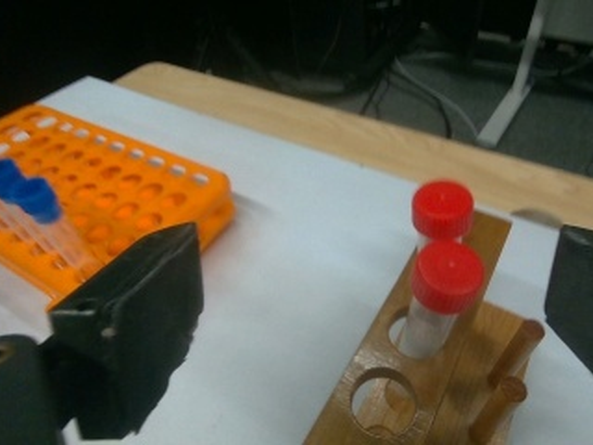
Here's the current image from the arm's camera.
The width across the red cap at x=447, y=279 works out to 1.9 cm.
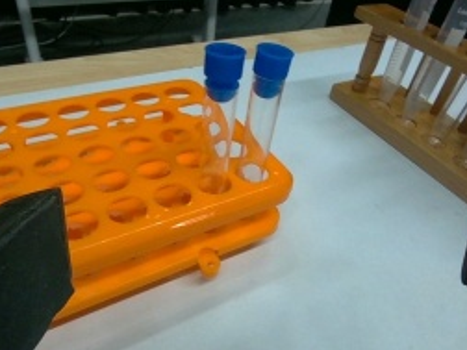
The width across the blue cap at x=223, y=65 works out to 1.5 cm.
